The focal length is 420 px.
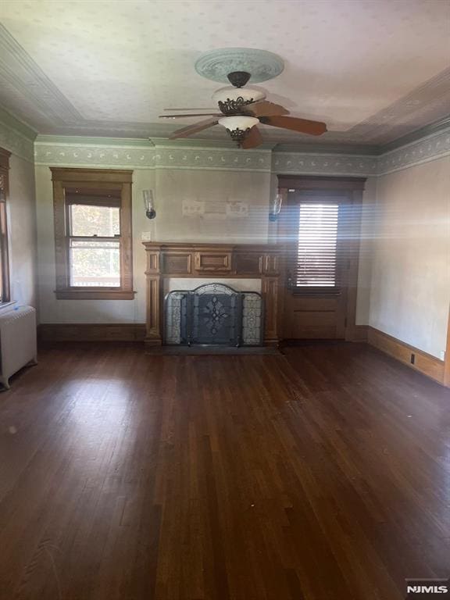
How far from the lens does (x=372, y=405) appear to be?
3.94 metres

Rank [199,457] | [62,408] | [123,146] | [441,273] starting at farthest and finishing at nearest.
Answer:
[123,146] > [441,273] > [62,408] > [199,457]

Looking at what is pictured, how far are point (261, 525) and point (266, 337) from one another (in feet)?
12.1

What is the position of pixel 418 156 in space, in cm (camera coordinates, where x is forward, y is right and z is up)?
(507, 232, 172)

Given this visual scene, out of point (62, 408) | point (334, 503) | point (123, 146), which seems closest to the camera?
point (334, 503)

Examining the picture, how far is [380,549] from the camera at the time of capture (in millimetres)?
2119

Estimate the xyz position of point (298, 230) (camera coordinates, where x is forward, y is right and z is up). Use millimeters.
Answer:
(6102, 1064, 1008)

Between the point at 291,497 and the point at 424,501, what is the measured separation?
0.79 m

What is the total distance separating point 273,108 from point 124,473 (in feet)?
9.09

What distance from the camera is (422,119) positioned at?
4488 mm

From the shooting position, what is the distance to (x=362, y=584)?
6.22 ft

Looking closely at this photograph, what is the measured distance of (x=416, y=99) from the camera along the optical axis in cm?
388

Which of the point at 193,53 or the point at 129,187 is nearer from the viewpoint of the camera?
the point at 193,53

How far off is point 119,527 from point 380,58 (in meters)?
3.47

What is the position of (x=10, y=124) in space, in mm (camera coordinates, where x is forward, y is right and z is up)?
(4789, -2426, 1984)

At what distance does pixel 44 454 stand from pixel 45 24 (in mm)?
2828

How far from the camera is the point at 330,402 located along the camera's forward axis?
400cm

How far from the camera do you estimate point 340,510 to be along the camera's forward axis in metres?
2.42

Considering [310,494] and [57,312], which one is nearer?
[310,494]

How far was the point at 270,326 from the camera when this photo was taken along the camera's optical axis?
19.4 feet

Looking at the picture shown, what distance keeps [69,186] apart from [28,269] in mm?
1273

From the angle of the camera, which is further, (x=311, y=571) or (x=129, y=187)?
(x=129, y=187)

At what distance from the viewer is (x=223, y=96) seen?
10.6 ft
